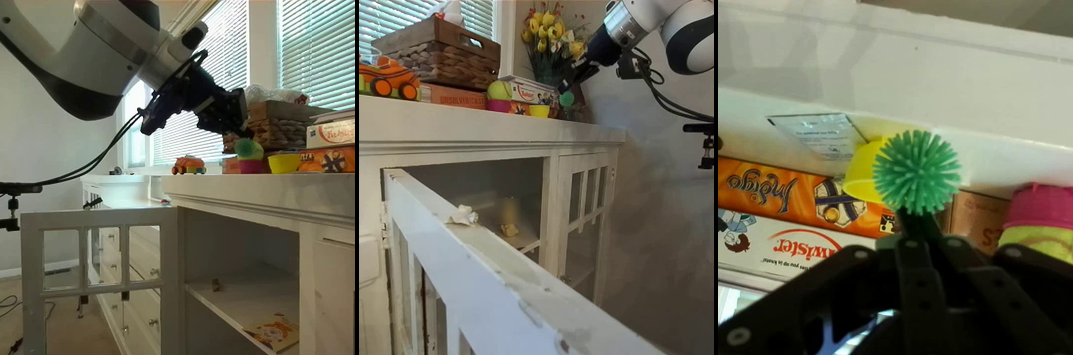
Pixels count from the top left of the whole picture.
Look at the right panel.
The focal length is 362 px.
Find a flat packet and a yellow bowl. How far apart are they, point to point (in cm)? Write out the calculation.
Flat packet: at (822, 135), depth: about 25.8 cm
Yellow bowl: at (861, 172), depth: about 24.4 cm
Difference in the image plane: about 3.8 cm
Depth difference = 25.8 - 24.4 = 1.4 cm
Distance = sqrt(difference in the image plane^2 + depth difference^2) = sqrt(3.8^2 + 1.4^2) = 4.0 cm
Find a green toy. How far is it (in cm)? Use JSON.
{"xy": [917, 171], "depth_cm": 15.0}
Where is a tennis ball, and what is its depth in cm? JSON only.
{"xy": [1049, 241], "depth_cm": 25.1}
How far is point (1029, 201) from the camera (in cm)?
27.3
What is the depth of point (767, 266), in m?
0.329
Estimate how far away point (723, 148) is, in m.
0.343
